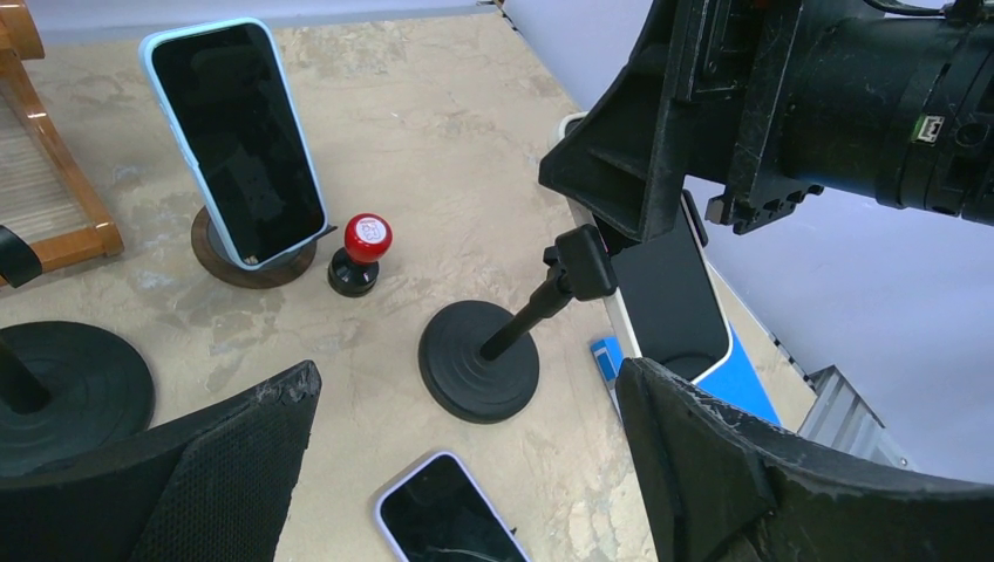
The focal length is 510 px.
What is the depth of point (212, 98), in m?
0.29
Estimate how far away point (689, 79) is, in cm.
15.7
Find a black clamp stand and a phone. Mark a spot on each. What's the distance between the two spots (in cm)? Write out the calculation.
Black clamp stand: at (477, 354), depth ≈ 43.9 cm
Phone: at (212, 64), depth ≈ 28.6 cm
Difference in the image plane ≈ 23.5 cm
Depth difference = 43.9 − 28.6 = 15.3 cm
Total distance = √(difference in the image plane² + depth difference²) = √(23.5² + 15.3²) = 28.0 cm
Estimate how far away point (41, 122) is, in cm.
33.7
